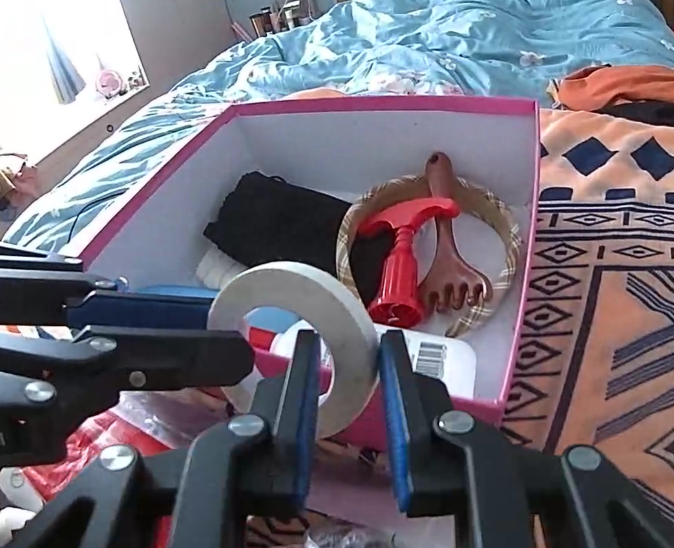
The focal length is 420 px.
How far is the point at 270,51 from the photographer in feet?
4.437

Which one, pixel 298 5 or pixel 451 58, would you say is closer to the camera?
pixel 451 58

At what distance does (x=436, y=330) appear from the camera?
0.918 ft

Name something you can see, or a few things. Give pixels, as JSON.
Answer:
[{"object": "box", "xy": [526, 246]}, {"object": "roll", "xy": [295, 321]}]

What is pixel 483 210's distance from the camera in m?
0.335

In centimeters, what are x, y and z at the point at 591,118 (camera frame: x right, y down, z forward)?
(30.7, -18.2, 41.9)

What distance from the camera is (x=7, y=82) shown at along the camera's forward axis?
163.7cm

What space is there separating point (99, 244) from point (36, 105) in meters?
2.401

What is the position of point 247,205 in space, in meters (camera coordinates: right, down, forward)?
(-0.083, -0.062, 0.382)

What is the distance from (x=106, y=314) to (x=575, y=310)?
283 mm

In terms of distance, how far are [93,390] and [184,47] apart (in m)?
2.825

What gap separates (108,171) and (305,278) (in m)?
1.009

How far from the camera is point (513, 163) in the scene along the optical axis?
1.032ft

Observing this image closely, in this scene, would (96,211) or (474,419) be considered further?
(96,211)

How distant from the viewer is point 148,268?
0.336 m

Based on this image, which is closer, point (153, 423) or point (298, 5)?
point (153, 423)

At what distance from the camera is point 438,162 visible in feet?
1.081

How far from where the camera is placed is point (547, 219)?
1.085 ft
